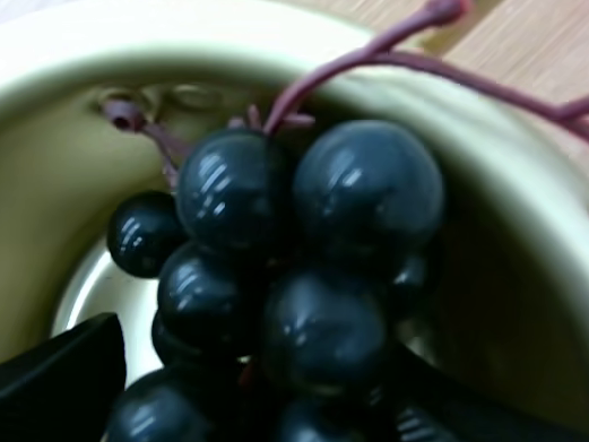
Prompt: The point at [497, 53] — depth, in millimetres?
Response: Somewhere near 129 mm.

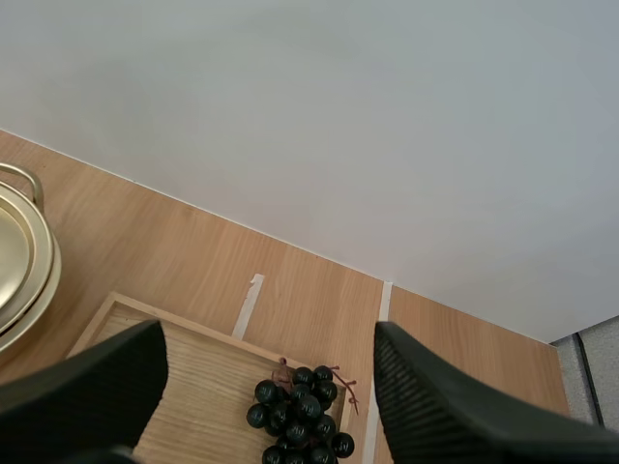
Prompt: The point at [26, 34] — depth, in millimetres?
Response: Somewhere near 339 mm.

